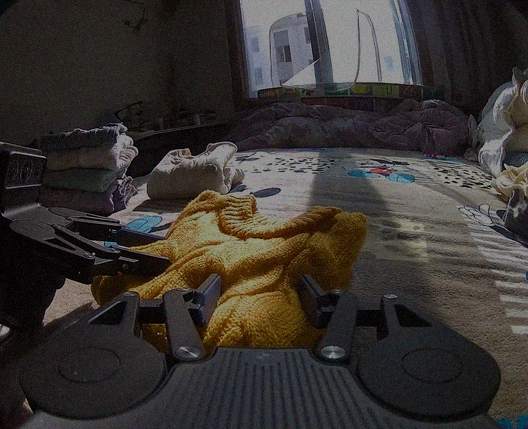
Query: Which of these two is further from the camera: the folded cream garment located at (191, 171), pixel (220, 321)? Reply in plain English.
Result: The folded cream garment located at (191, 171).
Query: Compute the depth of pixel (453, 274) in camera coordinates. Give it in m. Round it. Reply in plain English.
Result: Looks like 0.19 meters.
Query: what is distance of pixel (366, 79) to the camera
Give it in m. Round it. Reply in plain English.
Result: Roughly 1.33 meters from the viewpoint.
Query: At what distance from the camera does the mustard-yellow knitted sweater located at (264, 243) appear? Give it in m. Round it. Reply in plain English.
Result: About 0.18 meters.
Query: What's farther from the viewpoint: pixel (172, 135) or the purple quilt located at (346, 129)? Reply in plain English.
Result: Pixel (172, 135) is further.
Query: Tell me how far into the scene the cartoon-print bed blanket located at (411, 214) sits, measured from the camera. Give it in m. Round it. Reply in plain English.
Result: Roughly 0.34 meters.
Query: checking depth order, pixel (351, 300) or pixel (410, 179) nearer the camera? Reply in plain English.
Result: Looks like pixel (351, 300).
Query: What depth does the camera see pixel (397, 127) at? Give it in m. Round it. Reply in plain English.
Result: 1.16 meters.
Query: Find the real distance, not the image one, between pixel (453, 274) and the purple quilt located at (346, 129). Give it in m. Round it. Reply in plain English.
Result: I'd say 1.24 meters.
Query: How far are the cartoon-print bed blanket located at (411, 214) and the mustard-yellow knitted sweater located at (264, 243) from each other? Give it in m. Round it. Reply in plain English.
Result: It's about 0.29 meters.
